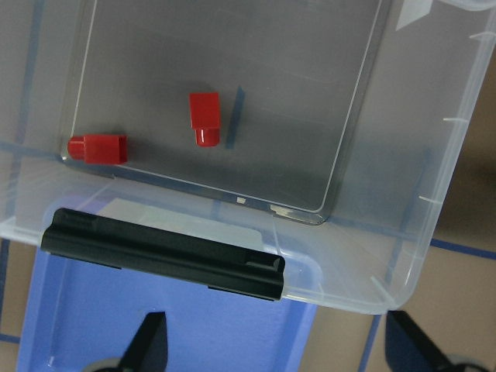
Question: Is the blue tray seen at x=100, y=325 within a radius of 30 inches around the gripper fingertips?
Answer: yes

